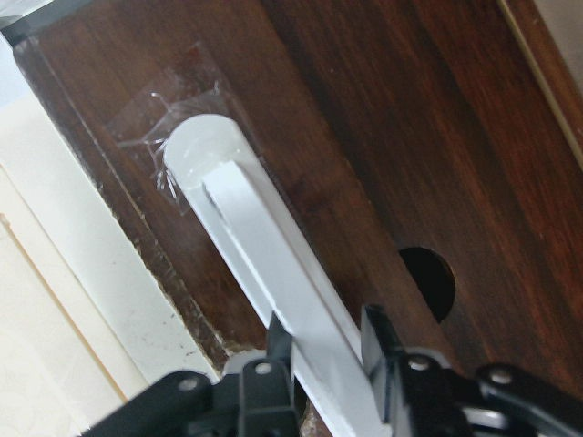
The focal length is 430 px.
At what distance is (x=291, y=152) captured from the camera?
0.175m

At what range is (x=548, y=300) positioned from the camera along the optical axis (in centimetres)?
20.0

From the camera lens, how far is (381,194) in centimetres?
18.8

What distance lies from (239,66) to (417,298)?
0.120 meters

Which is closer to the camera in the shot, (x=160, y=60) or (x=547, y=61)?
(x=160, y=60)

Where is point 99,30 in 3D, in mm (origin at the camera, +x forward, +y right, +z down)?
(165, -77, -72)

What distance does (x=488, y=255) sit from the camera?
19.5cm

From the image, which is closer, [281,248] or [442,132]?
[281,248]

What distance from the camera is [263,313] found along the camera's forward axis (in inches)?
5.94

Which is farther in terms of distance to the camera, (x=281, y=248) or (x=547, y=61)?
(x=547, y=61)

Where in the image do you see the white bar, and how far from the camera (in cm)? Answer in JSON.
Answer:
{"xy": [263, 246], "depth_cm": 13.4}

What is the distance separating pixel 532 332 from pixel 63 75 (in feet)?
0.762

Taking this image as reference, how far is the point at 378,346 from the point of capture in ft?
0.412

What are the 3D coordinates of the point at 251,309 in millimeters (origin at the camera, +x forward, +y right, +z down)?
(174, -19, 38)

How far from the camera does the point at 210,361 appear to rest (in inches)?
7.14

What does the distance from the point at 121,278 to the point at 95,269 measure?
1.1 centimetres

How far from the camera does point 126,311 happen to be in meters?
0.182

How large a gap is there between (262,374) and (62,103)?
13.5cm
